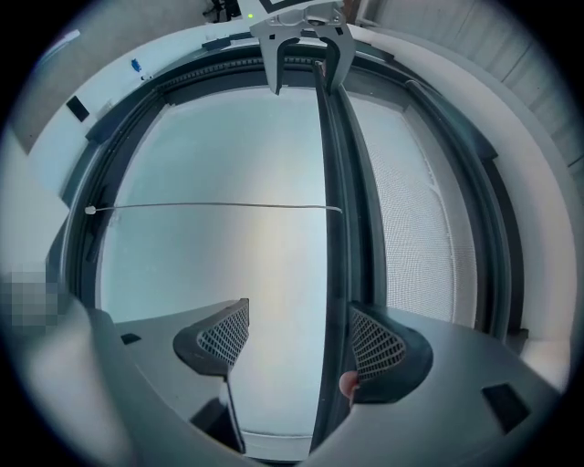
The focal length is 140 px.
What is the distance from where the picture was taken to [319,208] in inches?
7.39

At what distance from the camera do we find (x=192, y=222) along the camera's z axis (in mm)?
175

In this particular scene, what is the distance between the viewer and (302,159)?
207 mm

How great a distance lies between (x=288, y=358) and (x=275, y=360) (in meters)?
0.018

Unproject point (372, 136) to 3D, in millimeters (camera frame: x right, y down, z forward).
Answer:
(167, -209, 235)

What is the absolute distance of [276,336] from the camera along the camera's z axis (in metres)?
0.146

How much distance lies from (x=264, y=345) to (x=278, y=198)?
7.66 inches

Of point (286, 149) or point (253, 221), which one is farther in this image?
point (286, 149)

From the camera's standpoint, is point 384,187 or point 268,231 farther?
point 384,187

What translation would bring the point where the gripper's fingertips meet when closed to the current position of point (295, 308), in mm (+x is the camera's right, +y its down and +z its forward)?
(8, 38, 49)

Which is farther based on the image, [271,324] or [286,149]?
[286,149]

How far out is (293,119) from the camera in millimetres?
233

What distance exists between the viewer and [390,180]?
209 millimetres

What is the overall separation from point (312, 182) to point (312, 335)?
0.208 meters

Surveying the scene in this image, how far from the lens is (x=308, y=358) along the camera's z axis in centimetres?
14.0

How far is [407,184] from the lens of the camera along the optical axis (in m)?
0.209

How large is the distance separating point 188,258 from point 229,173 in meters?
0.141

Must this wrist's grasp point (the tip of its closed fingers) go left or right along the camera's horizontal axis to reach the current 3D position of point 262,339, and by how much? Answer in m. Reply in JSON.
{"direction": "left", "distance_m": 0.033}

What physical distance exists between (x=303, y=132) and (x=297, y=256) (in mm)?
225

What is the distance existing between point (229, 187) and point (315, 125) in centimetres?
20.6

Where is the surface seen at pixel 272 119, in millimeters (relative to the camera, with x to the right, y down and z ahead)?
(-45, -231, 230)

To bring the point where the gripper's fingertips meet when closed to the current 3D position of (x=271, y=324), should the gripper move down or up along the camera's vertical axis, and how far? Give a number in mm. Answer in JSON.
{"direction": "down", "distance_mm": 57}

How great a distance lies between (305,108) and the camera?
0.805 feet

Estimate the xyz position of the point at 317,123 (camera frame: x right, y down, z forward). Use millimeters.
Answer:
(46, -223, 233)

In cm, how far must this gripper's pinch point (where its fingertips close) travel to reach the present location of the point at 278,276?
5.8
